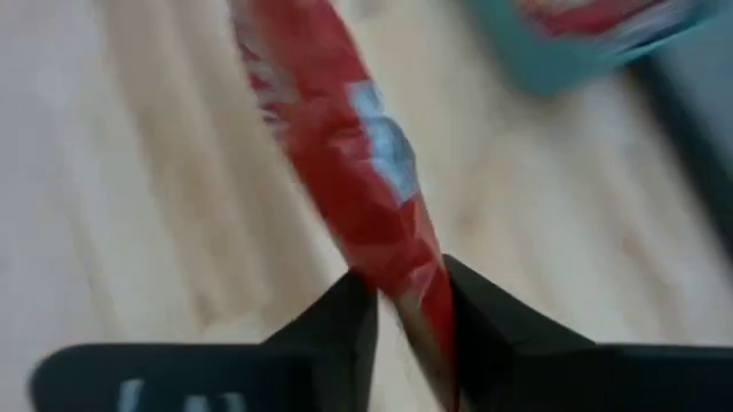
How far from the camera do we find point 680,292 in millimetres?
294

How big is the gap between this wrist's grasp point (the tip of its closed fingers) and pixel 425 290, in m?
0.026

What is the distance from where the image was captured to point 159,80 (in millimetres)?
254

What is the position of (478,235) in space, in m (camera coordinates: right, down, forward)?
(0.078, 0.020, 0.273)

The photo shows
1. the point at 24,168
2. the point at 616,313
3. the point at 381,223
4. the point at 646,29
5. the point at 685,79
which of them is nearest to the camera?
the point at 381,223

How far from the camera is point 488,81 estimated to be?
30.5 centimetres

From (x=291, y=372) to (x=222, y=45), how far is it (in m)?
0.289

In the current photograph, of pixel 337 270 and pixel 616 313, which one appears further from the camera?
pixel 616 313

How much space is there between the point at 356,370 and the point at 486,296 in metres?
0.030

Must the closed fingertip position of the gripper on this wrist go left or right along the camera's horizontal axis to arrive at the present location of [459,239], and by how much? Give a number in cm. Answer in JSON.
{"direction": "right", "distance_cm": 5.3}

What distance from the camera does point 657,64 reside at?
1.065ft

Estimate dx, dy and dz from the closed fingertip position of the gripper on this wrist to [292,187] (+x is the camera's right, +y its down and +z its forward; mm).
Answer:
(-66, -33, 147)

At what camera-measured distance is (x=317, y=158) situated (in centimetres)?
8.9

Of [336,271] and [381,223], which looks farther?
[336,271]

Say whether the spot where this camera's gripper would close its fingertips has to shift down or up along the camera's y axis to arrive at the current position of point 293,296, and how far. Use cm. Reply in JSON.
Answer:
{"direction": "down", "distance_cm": 3.9}

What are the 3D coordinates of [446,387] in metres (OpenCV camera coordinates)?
(0.017, 0.041, 0.083)

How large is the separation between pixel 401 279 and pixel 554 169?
0.260 meters

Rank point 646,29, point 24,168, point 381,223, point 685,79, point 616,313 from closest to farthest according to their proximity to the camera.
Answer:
point 381,223
point 24,168
point 646,29
point 616,313
point 685,79

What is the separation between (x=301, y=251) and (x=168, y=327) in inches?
3.61

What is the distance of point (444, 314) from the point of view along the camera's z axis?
8.4 centimetres

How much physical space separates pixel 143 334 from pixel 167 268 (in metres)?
0.041

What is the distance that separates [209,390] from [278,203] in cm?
22.4

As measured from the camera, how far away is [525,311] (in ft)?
0.228

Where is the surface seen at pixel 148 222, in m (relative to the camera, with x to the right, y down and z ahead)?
(-0.142, 0.009, 0.233)

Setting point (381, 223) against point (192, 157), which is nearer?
point (381, 223)

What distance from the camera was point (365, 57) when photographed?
288 millimetres

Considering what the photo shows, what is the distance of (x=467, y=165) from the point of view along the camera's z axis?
0.284 meters
